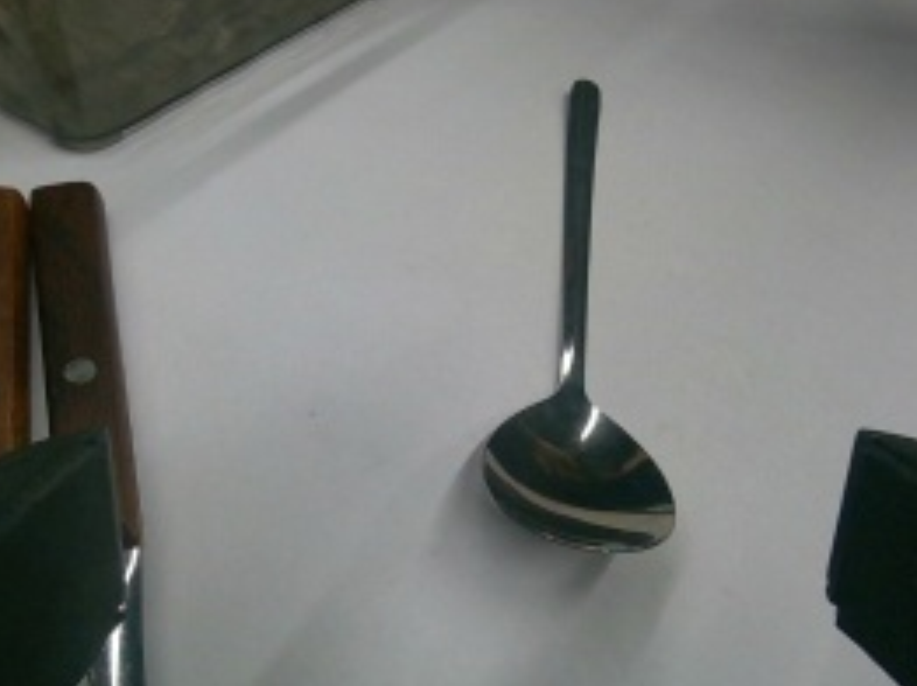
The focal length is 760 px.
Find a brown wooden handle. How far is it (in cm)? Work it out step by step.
Position in the image: (82, 383)
Edge pixels: (47, 370), (120, 361)
Size in the image = √((120 - 47)² + (370 - 361)²) = 74 px
Real size ≈ 1.4 cm
Distance = focal length × real size / size in the image = 760 × 1.4 / 74 = 14.4 cm
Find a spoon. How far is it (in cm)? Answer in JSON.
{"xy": [579, 484], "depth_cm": 14.3}
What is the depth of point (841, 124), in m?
0.267
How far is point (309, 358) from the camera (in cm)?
17.1
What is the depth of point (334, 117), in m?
0.231
